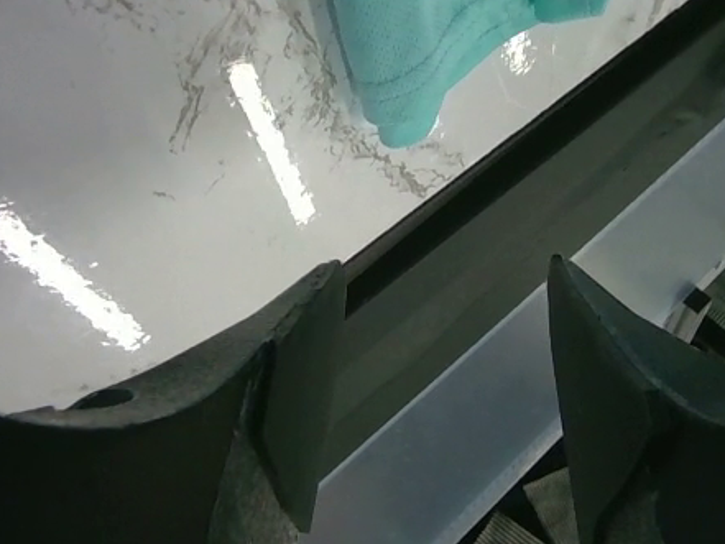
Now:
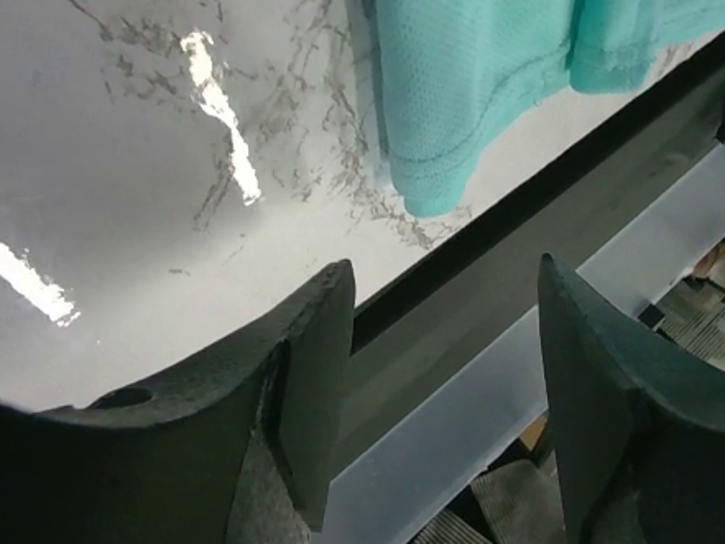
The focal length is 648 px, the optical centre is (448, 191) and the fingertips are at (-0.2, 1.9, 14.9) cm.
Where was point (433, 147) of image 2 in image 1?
[390, 68]
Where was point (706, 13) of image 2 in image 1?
out of view
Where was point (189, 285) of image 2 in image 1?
[176, 210]
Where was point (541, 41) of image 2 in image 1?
out of view
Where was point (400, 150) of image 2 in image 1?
[360, 74]
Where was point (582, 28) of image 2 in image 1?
out of view
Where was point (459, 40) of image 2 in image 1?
out of view
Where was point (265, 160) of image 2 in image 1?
[231, 84]
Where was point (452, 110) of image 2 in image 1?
[403, 30]
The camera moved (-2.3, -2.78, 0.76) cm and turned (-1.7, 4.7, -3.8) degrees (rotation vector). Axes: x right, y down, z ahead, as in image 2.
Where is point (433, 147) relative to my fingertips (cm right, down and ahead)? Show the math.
Same point in image 1: (390, 68)
Lens distortion: small
Without the rotation = (390, 68) rotated by (1.7, -4.7, 3.8) degrees = (345, 41)
Parallax in y = 41 - 147 = -106 px
Pixels from centre = 41 - 191 = -150 px
Depth = (focal length * move down - pixels from centre * move ahead) / parallax = (648 * (-2.78) - (-150) * 0.76) / (-106) = (-1801.44 - (-114)) / (-106) = -1687.44 / (-106) = 15.9 cm
Right of the camera = (x - centre x) * depth / focal length = (433 - 448) * 15.9 / 648 = -0.4 cm
Down from the camera = (y - centre y) * depth / focal length = (147 - 191) * 15.9 / 648 = -1.1 cm
From the fingertips = (right, down, depth) - fingertips = (-0.4, -1.1, 15.9) - (-0.2, 1.9, 14.9) = (-0.2, -3.0, 1.0) cm
Between the fingers? no
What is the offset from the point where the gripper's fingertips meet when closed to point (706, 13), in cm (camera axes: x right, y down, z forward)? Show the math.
Same point in image 1: out of view, so can't triangulate
Depth ≈ 22.3 cm
Right of the camera = (x - centre x) * depth / focal length = (706 - 448) * 22.3 / 648 = 8.9 cm
Down from the camera = (y - centre y) * depth / focal length = (13 - 191) * 22.3 / 648 = -6.1 cm
From the fingertips = (right, down, depth) - fingertips = (8.9, -6.1, 22.3) - (-0.2, 1.9, 14.9) = (9.1, -8.0, 7.4) cm
Between the fingers? no
